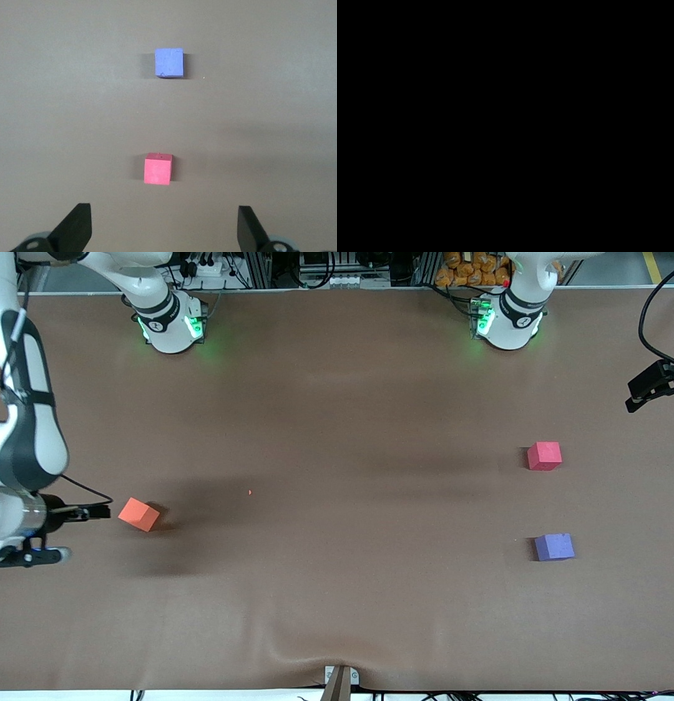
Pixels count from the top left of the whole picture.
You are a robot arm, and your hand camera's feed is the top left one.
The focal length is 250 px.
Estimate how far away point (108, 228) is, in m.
0.660
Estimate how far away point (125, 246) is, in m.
0.667
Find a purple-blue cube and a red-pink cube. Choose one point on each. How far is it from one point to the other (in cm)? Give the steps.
Purple-blue cube: at (169, 63), depth: about 54.4 cm
Red-pink cube: at (158, 169), depth: about 57.6 cm
Difference across the image: about 23.9 cm
Depth difference = 57.6 - 54.4 = 3.2 cm
Straight-line distance = sqrt(difference across the image^2 + depth difference^2) = sqrt(23.9^2 + 3.2^2) = 24.1 cm
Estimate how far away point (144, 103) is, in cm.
61.6
